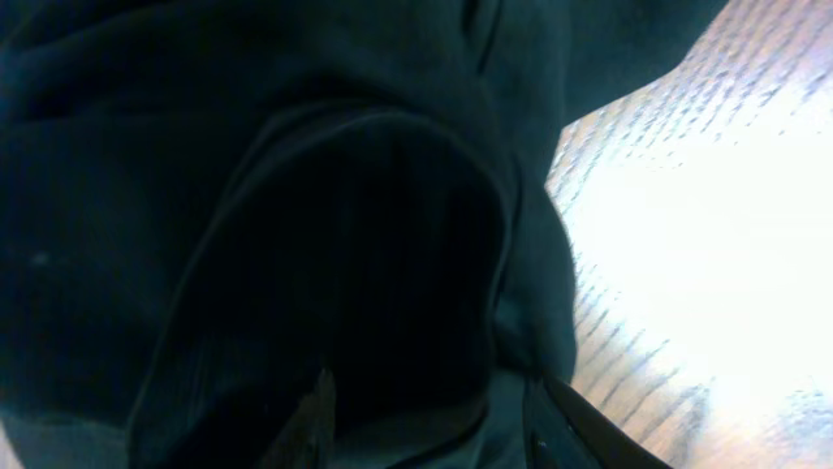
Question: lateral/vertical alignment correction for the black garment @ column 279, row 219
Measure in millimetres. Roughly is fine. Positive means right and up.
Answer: -35, 29

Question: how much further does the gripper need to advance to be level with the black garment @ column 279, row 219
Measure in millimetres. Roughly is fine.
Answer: 27

